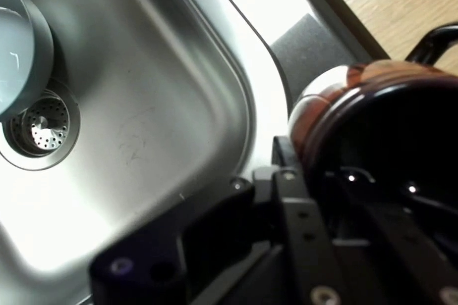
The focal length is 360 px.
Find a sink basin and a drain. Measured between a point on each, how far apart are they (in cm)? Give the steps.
Sink basin: at (166, 83), depth ≈ 41.8 cm
Drain: at (34, 138), depth ≈ 43.8 cm
Offset in the image plane ≈ 17.4 cm
Depth offset = 43.8 - 41.8 = 2.0 cm
Total distance = √(offset in the image plane² + depth offset²) = √(17.4² + 2.0²) = 17.5 cm
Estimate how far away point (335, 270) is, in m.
0.077
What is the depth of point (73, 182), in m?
0.429
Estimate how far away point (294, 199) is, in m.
0.108
